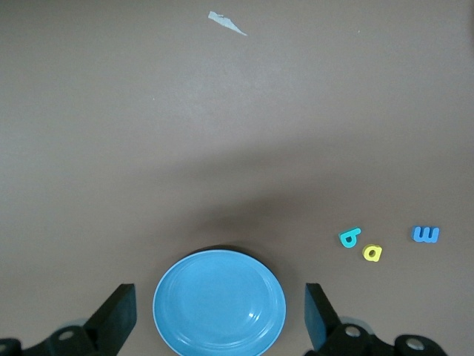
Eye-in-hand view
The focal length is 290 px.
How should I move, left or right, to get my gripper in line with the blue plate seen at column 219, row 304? Left.
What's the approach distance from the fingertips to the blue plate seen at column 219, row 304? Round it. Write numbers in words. Twenty-seven centimetres.
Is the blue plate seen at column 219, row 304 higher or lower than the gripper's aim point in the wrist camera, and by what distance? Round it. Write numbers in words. Down by fifteen centimetres.
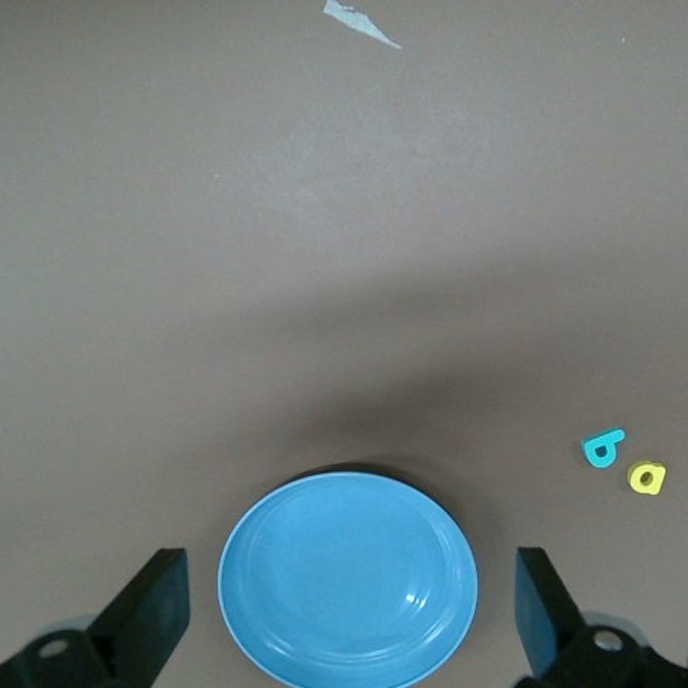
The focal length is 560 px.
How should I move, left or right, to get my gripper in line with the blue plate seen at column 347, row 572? Left.
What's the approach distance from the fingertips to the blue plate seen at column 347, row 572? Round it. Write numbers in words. Twenty-six centimetres.
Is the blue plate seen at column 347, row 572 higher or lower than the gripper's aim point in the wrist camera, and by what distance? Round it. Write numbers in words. Down by fourteen centimetres.
